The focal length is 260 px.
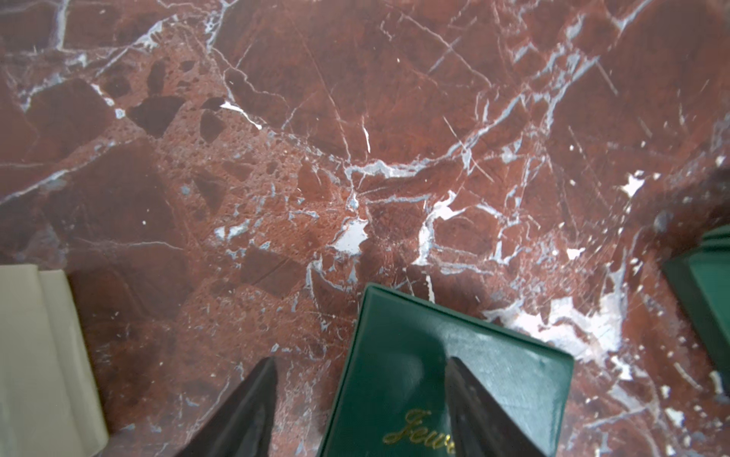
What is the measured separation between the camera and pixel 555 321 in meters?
0.133

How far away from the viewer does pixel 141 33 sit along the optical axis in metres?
0.152

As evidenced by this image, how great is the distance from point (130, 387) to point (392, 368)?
13.7 centimetres

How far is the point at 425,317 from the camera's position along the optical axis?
100 millimetres

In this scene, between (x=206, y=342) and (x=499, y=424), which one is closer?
(x=499, y=424)

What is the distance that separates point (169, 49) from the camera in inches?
5.95

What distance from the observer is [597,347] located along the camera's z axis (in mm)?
132

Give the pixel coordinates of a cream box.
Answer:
(35, 356)

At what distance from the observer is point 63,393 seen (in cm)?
11.4

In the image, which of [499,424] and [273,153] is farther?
[273,153]

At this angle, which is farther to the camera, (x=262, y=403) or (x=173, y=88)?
(x=173, y=88)

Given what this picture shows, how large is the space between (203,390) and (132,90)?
16.2 centimetres

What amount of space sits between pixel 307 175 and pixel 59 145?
142 millimetres

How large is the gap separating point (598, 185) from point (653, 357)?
0.086 metres

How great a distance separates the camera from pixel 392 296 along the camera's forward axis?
10.2 centimetres

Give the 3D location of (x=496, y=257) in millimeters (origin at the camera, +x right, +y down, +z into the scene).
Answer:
(71, 15, 137)

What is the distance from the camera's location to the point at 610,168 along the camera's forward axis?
14.2cm

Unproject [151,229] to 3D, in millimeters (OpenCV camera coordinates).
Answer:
(-115, 1, 139)
